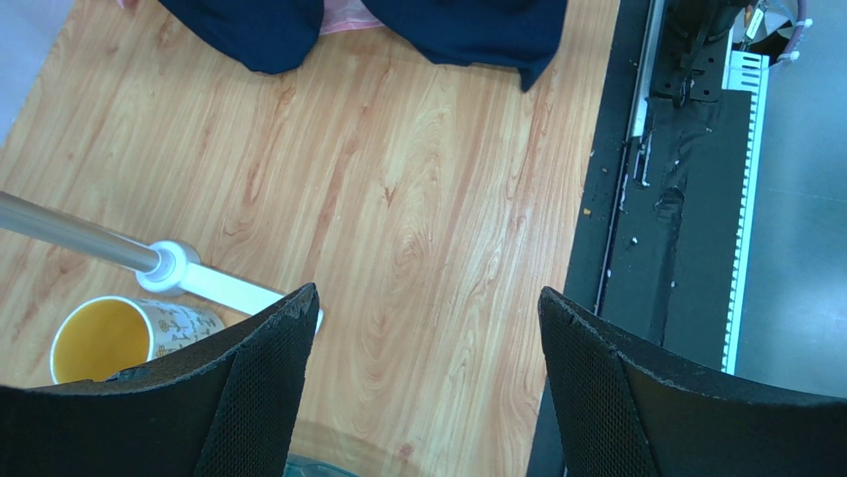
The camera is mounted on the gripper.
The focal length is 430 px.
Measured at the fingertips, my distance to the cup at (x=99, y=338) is 371 millimeters.
